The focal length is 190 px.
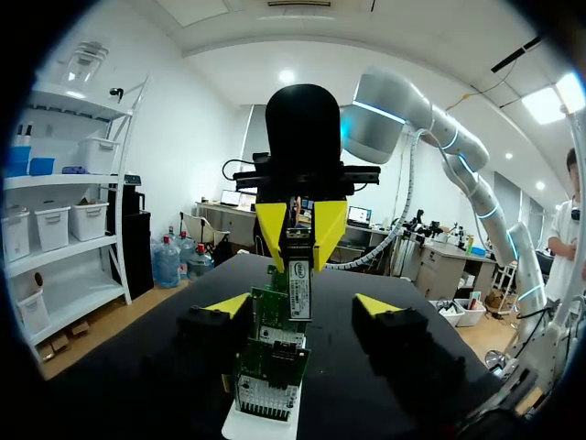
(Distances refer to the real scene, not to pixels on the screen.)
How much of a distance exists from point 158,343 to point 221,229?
3.242 meters

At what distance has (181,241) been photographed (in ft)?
5.608

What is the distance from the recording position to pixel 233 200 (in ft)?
8.838

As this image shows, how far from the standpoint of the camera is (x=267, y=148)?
120.29 inches

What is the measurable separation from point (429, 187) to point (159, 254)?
3832 mm

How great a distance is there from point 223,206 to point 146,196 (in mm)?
1128

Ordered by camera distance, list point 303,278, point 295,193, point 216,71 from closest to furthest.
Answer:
point 303,278 < point 295,193 < point 216,71

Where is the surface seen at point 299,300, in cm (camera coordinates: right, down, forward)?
(-0.1, 4.4, 10.5)

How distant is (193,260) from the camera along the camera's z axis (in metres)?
1.412

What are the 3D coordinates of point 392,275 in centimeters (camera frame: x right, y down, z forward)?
(127.1, 72.2, 243.9)

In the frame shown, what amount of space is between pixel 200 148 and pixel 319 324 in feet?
9.047

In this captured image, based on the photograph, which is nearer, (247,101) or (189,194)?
(189,194)

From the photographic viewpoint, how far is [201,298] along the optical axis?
0.368 meters

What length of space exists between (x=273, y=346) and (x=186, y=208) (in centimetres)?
268.2

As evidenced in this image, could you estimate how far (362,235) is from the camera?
112.67 inches

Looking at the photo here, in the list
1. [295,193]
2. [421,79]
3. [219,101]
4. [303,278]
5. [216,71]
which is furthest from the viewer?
[219,101]

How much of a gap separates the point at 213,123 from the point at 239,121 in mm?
757

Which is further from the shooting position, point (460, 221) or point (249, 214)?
point (460, 221)

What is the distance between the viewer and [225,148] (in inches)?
116.00

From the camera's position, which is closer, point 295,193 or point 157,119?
point 295,193

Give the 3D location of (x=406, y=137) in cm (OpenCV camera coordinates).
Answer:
(179.6, -150.5, 273.5)

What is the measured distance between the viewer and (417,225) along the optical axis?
191.2cm

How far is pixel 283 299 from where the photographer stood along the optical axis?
0.187 meters
